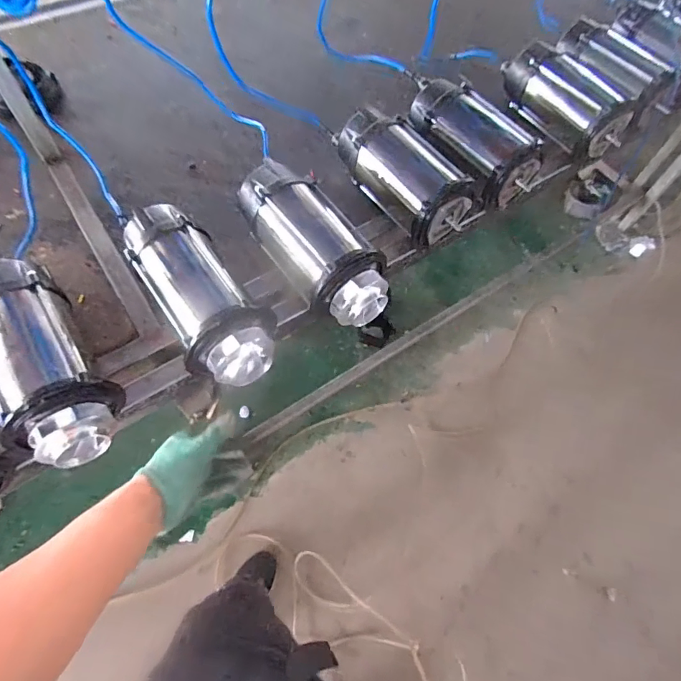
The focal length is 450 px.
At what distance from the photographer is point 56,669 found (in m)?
0.340

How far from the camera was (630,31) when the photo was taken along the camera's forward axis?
3.479ft

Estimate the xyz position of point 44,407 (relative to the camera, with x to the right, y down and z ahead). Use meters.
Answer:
(-0.354, 0.080, 0.538)

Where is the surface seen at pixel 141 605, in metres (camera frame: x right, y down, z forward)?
(-0.544, 0.724, 1.229)

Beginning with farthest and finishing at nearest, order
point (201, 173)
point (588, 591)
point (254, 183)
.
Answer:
point (588, 591) → point (201, 173) → point (254, 183)

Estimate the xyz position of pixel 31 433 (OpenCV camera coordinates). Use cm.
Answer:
(-37.2, 11.2, 54.1)

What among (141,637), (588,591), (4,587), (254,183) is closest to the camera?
(4,587)

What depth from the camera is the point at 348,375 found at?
4.606 feet

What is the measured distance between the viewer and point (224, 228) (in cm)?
84.9

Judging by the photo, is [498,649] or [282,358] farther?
[282,358]

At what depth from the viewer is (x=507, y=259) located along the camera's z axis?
1701 millimetres

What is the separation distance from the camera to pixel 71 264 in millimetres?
771

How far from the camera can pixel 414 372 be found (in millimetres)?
1577

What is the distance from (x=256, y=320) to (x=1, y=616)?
39.9 centimetres

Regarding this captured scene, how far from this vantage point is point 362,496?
1432 millimetres

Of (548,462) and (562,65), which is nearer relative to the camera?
(562,65)

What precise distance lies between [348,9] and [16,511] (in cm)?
163.8

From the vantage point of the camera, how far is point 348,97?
106.3 cm

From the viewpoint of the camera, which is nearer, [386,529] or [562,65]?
[562,65]

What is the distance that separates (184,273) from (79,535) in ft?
1.225

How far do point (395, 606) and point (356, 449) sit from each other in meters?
0.455

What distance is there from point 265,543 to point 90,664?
0.505 m

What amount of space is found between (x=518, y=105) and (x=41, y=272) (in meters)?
1.014
